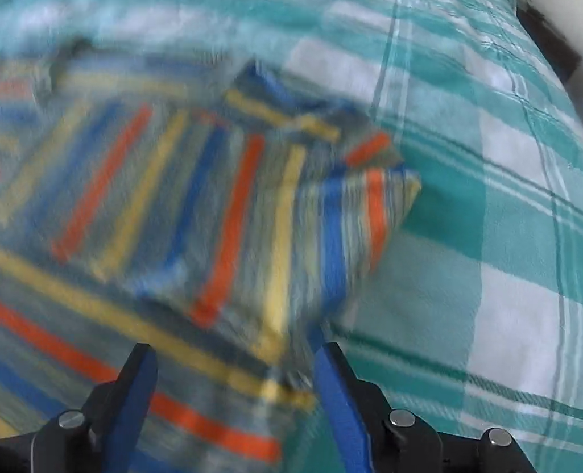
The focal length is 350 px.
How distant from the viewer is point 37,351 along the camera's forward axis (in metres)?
0.112

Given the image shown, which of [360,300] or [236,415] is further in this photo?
[360,300]

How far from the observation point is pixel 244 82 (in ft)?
0.694

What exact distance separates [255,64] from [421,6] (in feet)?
1.265

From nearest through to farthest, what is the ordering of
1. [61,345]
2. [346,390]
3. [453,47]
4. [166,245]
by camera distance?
[346,390], [61,345], [166,245], [453,47]

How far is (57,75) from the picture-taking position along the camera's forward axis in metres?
0.201

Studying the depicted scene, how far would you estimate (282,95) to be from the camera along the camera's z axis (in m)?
0.211

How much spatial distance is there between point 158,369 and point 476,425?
5.89 inches

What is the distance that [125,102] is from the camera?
0.190 m

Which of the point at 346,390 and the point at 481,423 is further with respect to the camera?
the point at 481,423

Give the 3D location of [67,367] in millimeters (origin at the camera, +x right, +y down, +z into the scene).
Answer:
(-89, 53, 113)

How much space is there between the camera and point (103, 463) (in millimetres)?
54

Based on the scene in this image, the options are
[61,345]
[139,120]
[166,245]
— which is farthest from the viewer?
[139,120]

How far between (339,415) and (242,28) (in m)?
0.290

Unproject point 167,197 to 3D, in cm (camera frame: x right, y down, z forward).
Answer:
(-5.9, -1.9, 16.1)

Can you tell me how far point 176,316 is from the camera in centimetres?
13.6

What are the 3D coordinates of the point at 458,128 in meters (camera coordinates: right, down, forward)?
(0.133, -0.085, 0.245)

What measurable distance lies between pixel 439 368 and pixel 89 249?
172 mm

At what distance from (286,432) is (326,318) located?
51 millimetres

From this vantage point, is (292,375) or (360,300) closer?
(292,375)

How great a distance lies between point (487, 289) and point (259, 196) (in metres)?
0.135

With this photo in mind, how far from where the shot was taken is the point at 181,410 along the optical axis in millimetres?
118

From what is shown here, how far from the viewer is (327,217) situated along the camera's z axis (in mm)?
168
